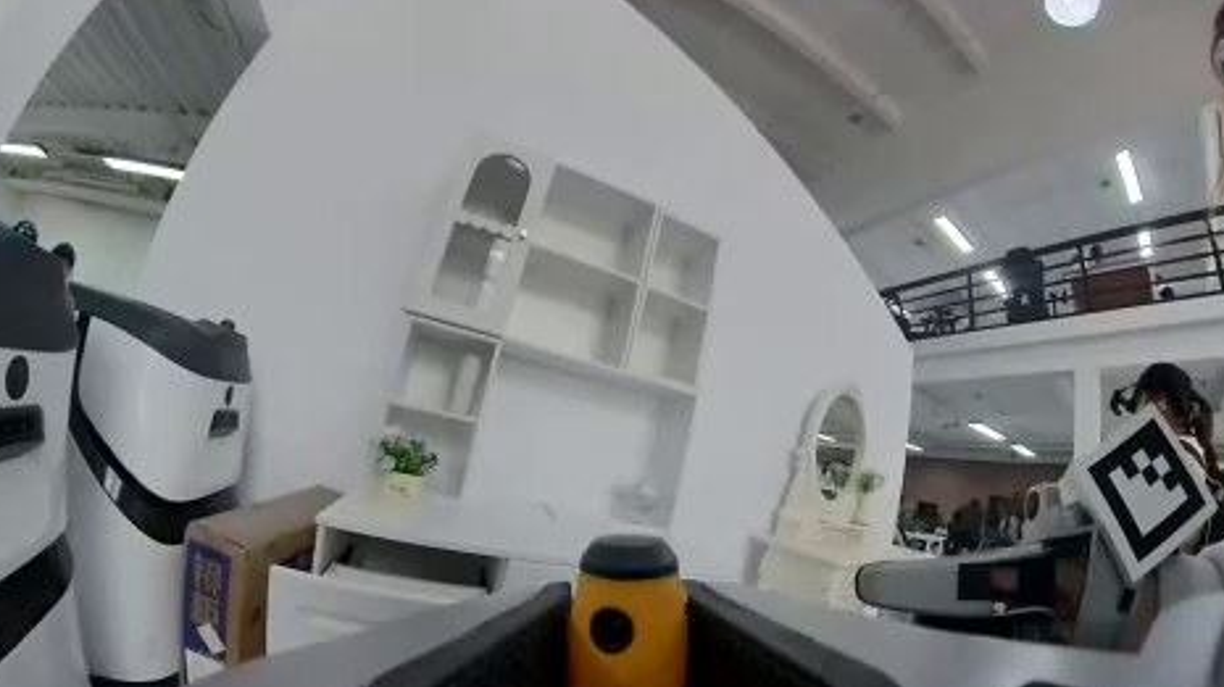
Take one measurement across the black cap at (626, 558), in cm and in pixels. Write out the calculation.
True span ≈ 2.3 cm
Opposite edges: (583, 558), (675, 558)
Span in the image = 675 − 583 = 92 px
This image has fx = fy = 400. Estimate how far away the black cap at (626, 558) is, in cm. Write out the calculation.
Depth = focal length × true span / span in the image = 400 × 2.3 / 92 = 10.0 cm
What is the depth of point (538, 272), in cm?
137.0
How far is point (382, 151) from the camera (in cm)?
119.4
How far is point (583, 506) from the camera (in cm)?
143.4
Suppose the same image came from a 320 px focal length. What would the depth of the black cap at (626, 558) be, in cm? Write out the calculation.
Depth = focal length × true span / span in the image = 320 × 2.3 / 92 = 8.0 cm
